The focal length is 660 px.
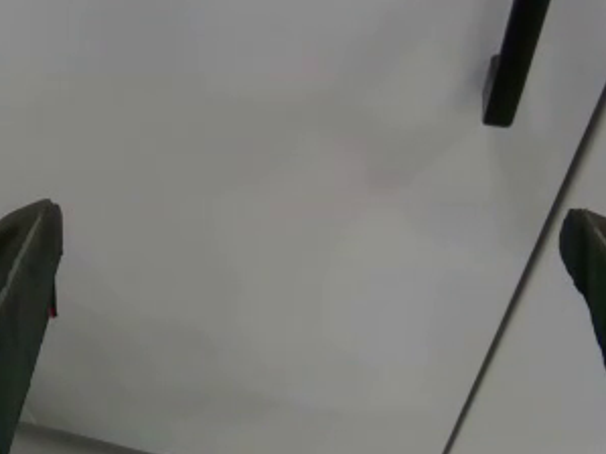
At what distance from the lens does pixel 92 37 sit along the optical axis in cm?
32.0

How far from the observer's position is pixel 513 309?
423 mm

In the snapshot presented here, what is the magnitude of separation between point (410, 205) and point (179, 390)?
305 mm

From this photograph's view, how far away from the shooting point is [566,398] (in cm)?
48.2

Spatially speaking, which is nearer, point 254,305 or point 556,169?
point 556,169

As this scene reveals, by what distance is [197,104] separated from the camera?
1.114 ft

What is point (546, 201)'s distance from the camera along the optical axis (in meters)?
0.351

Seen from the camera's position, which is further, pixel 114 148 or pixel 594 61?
pixel 114 148

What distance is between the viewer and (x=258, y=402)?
56.9 cm

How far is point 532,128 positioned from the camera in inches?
12.56

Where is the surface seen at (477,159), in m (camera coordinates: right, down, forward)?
(0.086, -0.034, 0.337)

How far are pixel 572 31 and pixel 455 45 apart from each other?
47 mm

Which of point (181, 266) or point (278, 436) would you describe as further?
point (278, 436)

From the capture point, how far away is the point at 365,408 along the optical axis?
0.545 meters

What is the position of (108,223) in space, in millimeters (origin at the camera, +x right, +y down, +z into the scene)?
(-127, -2, 425)

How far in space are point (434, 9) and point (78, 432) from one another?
61.0 centimetres

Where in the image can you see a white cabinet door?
(228, 142)

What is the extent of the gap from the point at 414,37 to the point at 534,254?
156mm
